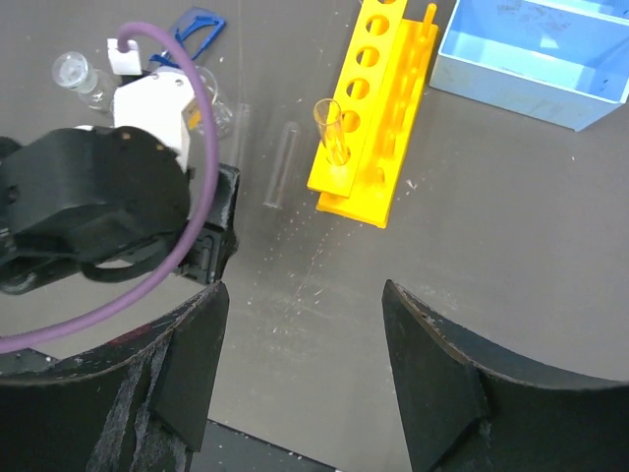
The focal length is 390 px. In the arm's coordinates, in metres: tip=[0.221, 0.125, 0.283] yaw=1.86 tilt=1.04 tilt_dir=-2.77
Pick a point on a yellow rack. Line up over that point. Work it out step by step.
Yellow rack: at (377, 118)
Going straight down, the gripper lands at: (340, 299)
Offset right in the image ≈ 0.041 m
Offset up in the image ≈ 0.175 m
Image right, in the arm's axes = (cos(yaw), sin(yaw)) = (cos(1.86), sin(1.86)) = (-0.285, 0.958)
Image up, in the arm's axes = (-sin(yaw), cos(yaw)) = (-0.958, -0.285)
Move = offset right × image right + offset up × image up = 0.041 × (-0.285, 0.958) + 0.175 × (-0.958, -0.285) = (-0.179, -0.011) m
Goal = tip + move = (0.221, 0.125) + (-0.179, -0.011) = (0.042, 0.114) m
Distance to move = √((-0.179)² + (-0.011)²) = 0.179 m
Lined up before the move (within 0.02 m)? 0.179 ≥ 0.02, so no
